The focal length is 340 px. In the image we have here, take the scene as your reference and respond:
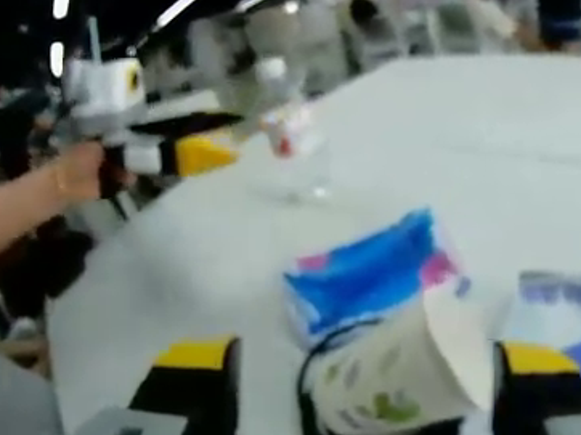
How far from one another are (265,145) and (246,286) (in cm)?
40.9

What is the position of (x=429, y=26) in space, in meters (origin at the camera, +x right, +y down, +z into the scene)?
(1.297, -1.888, 2.771)

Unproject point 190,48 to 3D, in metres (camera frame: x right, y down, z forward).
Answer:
(-1.674, -2.544, 4.714)

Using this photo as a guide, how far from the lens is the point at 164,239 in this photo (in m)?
0.492

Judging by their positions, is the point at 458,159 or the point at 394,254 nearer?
the point at 394,254

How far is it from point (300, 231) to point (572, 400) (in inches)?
13.10

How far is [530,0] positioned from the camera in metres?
1.933

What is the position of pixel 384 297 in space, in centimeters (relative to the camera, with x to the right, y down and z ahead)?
(7.0, 6.2, 24.9)

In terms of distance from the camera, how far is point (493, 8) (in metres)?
1.640

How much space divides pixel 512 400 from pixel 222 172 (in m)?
0.620

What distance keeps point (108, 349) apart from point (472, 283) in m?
0.373

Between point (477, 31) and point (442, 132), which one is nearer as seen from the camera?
point (442, 132)

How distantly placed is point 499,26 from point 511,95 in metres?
1.867

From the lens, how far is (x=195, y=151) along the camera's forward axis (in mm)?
262

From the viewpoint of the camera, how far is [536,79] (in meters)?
0.518

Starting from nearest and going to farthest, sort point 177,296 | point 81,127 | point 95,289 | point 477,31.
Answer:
point 81,127, point 177,296, point 95,289, point 477,31

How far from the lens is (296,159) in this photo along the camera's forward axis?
0.403 metres

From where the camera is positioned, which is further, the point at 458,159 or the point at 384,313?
the point at 458,159

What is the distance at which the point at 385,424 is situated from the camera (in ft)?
0.457

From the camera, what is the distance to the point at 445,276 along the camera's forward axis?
24.1 centimetres

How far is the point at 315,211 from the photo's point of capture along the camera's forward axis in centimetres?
40.7

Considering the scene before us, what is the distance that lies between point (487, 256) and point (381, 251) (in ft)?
0.300

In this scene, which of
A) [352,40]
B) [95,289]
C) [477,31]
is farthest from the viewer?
[352,40]
